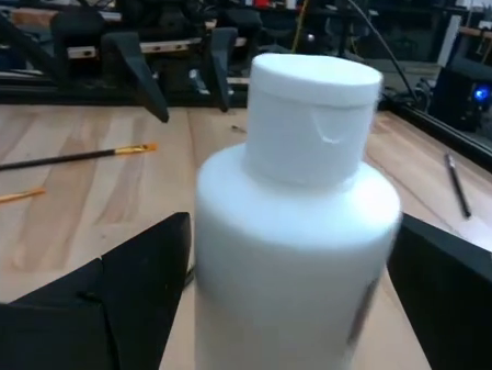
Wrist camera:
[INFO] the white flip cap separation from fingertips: 2.2 inches
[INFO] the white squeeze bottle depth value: 2.9 inches
